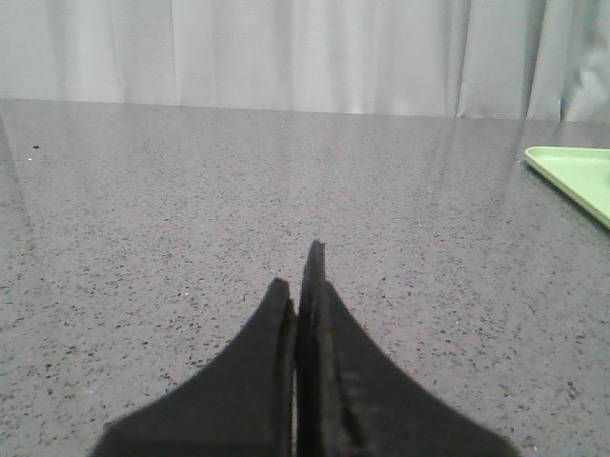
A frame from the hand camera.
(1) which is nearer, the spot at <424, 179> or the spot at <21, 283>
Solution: The spot at <21, 283> is nearer.
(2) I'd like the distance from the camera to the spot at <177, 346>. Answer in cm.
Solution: Looks like 23.1 centimetres.
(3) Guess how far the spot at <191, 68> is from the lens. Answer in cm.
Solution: Roughly 71.5 centimetres.
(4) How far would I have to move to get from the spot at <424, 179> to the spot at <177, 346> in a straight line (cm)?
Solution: Approximately 30.9 centimetres.
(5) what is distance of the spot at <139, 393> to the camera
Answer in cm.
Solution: Approximately 20.2 centimetres.
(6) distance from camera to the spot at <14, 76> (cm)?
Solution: Approximately 73.0 centimetres.
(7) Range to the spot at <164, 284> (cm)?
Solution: Looks like 28.0 centimetres.
